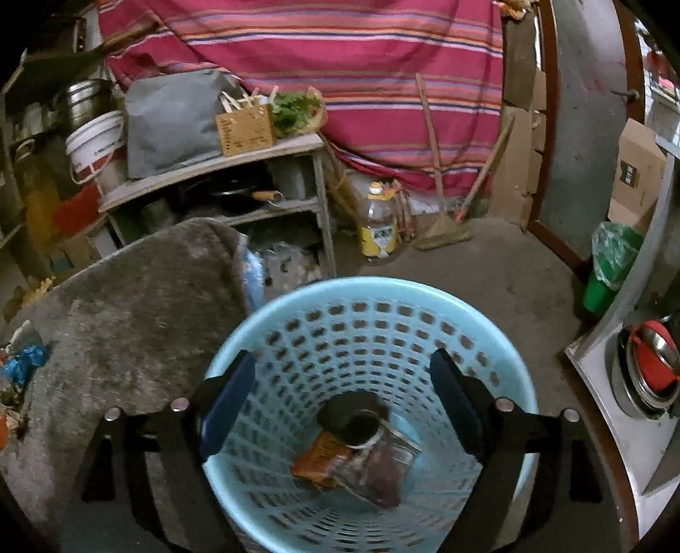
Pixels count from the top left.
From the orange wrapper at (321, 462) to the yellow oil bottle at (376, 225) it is 0.88 m.
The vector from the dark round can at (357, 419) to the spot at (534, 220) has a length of 1.47 m.
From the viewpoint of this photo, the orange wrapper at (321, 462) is 0.26 m away.
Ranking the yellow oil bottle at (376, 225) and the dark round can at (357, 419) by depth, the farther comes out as the yellow oil bottle.
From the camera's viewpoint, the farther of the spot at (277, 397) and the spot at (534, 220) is the spot at (534, 220).
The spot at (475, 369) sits 0.21 m from the camera.
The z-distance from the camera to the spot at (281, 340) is 0.24 m.
